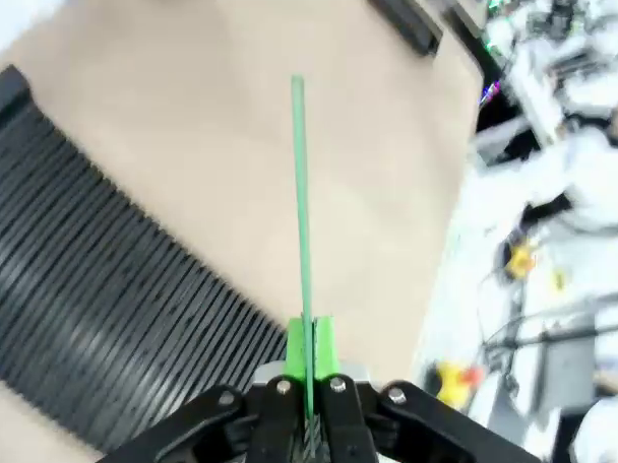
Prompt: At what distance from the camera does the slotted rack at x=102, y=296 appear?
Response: 236 mm

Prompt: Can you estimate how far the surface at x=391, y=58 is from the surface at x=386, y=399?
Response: 631 mm

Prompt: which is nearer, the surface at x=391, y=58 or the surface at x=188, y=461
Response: The surface at x=188, y=461

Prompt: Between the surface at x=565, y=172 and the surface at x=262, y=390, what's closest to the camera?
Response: The surface at x=262, y=390

